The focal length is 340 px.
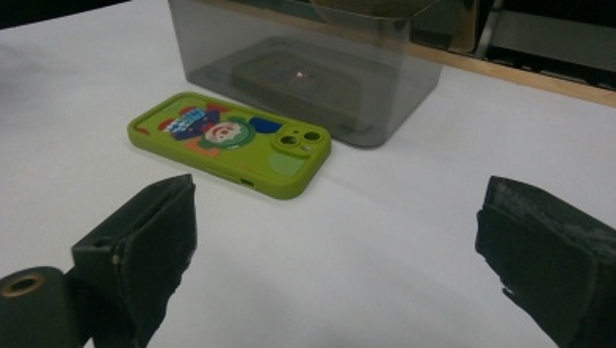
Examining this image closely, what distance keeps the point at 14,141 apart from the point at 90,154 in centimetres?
6.9

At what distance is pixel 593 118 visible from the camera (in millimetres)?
313

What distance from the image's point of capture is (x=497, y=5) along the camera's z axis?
1422 millimetres

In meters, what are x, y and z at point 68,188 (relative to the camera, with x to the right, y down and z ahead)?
(-0.163, 0.010, 0.227)

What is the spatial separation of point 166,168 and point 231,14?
130 mm

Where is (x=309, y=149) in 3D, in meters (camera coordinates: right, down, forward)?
(0.001, -0.017, 0.245)

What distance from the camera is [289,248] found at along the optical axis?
194 millimetres

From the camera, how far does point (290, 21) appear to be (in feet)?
0.78

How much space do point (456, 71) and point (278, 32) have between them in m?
0.23

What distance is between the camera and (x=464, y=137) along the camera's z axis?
284 mm

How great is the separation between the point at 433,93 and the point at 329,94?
141 millimetres

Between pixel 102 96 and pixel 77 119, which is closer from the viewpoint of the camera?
pixel 77 119

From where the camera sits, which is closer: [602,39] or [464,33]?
[464,33]

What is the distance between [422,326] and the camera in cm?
16.2

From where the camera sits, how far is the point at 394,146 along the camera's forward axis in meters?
0.27

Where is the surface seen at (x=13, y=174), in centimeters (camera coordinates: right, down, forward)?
(-20.9, 0.1, 23.6)

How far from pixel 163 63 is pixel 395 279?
13.54 inches

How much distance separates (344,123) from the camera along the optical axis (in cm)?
26.0

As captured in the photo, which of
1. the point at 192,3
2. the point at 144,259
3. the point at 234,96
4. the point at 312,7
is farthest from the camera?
the point at 234,96

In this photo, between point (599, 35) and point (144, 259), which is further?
point (599, 35)

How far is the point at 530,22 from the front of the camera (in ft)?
4.62

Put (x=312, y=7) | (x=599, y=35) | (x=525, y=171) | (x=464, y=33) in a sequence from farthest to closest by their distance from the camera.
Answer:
(x=599, y=35)
(x=464, y=33)
(x=525, y=171)
(x=312, y=7)

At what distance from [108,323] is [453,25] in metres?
0.34
